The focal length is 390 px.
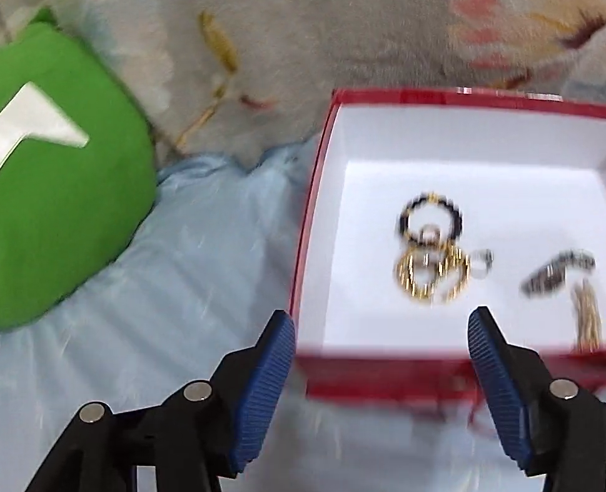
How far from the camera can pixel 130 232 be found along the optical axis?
390 millimetres

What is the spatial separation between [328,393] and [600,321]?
8.81 inches

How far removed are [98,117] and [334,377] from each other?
0.337 meters

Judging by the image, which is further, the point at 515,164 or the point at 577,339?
the point at 515,164

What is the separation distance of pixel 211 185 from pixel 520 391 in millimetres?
387

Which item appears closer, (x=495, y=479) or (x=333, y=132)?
(x=495, y=479)

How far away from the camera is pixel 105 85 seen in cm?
35.1

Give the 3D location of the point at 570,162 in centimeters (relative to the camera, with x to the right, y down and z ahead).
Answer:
(28.2, -8.7, 33.2)

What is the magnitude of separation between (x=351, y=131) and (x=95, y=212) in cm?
27.3

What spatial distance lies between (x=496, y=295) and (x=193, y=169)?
35.7 cm

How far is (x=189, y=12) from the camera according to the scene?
296 mm

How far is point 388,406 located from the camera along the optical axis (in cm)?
24.4

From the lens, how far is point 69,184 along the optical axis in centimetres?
32.9

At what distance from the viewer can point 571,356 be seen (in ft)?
0.532

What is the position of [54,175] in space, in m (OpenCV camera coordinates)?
(-0.249, -0.060, 0.318)

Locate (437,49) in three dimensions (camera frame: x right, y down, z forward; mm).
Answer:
(121, -185, 312)

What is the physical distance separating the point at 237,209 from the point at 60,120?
0.209 metres

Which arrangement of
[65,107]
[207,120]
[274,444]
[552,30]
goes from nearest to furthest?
[274,444], [552,30], [65,107], [207,120]

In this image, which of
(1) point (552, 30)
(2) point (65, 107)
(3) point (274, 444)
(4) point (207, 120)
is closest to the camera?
(3) point (274, 444)

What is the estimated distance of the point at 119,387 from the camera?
0.278 metres

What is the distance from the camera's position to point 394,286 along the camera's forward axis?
0.994 feet

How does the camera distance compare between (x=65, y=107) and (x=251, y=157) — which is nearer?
(x=65, y=107)

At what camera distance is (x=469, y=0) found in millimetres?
260
